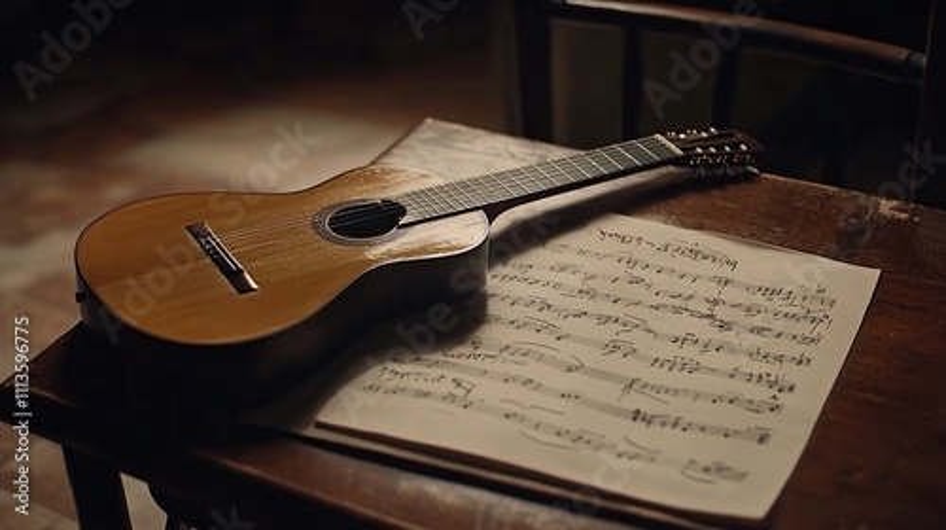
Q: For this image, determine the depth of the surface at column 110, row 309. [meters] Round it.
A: roughly 2.12m
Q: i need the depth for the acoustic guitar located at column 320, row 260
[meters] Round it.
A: roughly 2.22m
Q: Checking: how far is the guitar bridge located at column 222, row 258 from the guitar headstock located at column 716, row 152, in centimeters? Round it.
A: roughly 71cm
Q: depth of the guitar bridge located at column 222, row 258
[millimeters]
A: roughly 2216mm
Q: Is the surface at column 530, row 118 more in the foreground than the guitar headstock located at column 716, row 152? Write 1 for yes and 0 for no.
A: 0
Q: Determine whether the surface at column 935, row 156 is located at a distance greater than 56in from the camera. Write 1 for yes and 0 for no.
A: 1
